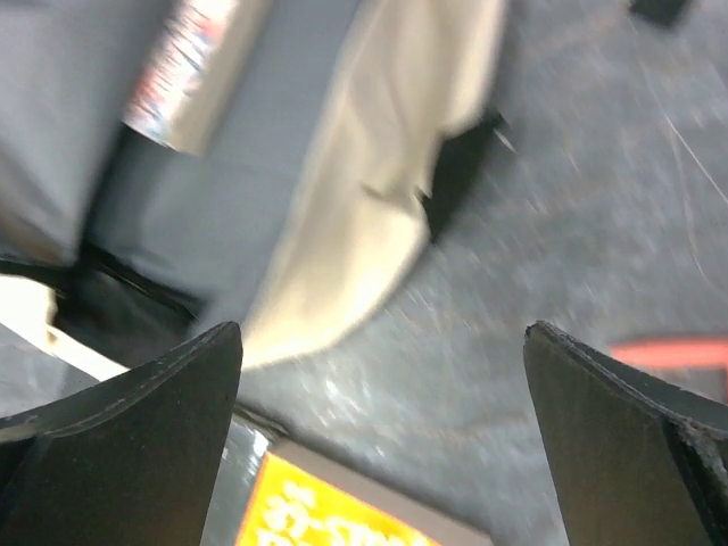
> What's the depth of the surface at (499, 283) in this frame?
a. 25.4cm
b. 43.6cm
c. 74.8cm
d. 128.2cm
a. 25.4cm
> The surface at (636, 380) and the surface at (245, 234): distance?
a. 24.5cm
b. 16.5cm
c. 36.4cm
a. 24.5cm
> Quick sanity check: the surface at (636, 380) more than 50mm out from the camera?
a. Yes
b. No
a. Yes
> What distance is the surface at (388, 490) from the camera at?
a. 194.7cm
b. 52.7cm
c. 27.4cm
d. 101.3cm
c. 27.4cm
